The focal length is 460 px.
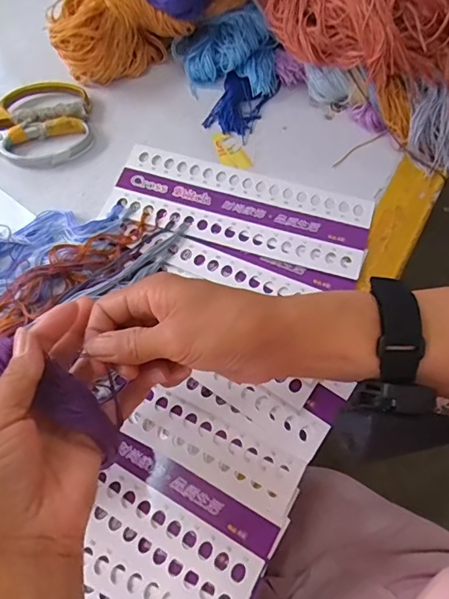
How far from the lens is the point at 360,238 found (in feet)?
1.382

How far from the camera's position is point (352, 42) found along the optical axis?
400 mm

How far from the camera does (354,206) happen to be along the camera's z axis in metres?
0.434

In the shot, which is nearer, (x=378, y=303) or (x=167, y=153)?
(x=378, y=303)

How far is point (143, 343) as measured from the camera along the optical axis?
0.279m

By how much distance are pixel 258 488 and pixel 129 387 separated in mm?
125

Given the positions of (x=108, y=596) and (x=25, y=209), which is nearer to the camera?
(x=108, y=596)

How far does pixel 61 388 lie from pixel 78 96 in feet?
1.093

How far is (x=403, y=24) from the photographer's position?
388 millimetres

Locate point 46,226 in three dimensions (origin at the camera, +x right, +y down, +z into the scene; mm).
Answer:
(-167, -68, 434)

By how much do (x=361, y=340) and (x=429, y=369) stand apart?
4.7 centimetres

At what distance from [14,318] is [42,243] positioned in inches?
3.07

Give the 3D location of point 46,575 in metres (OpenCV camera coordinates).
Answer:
(-0.086, 0.133, 0.224)

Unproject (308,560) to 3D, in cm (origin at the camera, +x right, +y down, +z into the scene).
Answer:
(7.4, 23.2, 41.2)

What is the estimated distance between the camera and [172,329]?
10.71 inches

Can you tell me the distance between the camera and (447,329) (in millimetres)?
275

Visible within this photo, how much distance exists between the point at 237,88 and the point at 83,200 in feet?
0.640

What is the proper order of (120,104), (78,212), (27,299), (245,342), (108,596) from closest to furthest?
(245,342) < (108,596) < (27,299) < (78,212) < (120,104)

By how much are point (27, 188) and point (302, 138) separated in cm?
27.8

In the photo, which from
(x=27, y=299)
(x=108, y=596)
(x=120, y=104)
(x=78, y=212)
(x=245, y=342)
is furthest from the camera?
(x=120, y=104)

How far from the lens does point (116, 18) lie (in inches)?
18.05

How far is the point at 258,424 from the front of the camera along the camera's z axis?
0.362 metres

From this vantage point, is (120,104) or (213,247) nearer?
(213,247)
